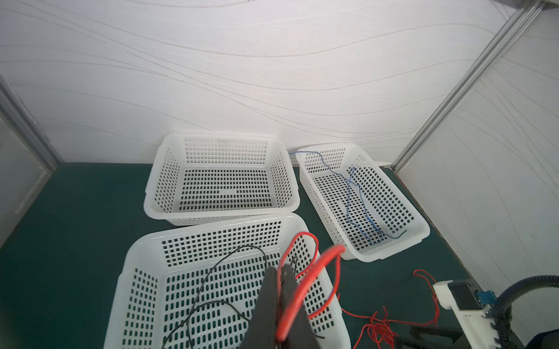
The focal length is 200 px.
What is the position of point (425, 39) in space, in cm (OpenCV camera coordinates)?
(38.7, -31.1, 50.4)

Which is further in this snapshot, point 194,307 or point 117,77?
point 117,77

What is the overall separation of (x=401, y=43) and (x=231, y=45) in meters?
0.427

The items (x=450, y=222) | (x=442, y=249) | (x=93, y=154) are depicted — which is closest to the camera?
(x=93, y=154)

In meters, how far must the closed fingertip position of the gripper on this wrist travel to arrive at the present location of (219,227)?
0.341

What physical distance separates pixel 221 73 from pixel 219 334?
1.714ft

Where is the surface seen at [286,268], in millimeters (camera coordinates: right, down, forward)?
(5, 45, 94)

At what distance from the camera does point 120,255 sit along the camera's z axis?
428mm

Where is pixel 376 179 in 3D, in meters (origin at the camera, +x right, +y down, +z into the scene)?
(0.330, 0.034, 0.638)

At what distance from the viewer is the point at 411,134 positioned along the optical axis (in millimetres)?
752

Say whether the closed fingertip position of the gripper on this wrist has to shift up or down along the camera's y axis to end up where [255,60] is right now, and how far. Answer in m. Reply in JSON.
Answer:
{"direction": "up", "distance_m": 0.289}

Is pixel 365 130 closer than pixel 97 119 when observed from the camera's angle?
No

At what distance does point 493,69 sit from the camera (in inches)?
22.34

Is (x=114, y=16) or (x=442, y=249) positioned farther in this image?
(x=442, y=249)

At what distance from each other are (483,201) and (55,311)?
41.65 inches

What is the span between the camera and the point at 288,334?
0.203 feet

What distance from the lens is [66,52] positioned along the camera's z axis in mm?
391

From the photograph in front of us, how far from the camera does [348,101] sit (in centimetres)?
59.2

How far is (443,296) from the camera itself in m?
0.280

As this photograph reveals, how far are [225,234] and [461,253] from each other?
75.8 centimetres

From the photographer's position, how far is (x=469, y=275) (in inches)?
22.09

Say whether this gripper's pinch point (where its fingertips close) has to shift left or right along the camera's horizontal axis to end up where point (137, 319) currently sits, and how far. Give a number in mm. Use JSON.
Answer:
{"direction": "left", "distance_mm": 224}

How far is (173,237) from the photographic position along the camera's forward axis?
1.249ft

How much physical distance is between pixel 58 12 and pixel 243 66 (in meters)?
0.336

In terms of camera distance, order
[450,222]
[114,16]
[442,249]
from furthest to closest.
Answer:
[450,222] → [442,249] → [114,16]

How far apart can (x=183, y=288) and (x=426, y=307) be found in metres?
0.575

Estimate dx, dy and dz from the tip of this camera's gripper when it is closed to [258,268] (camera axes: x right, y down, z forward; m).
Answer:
(-0.039, 0.174, 0.372)
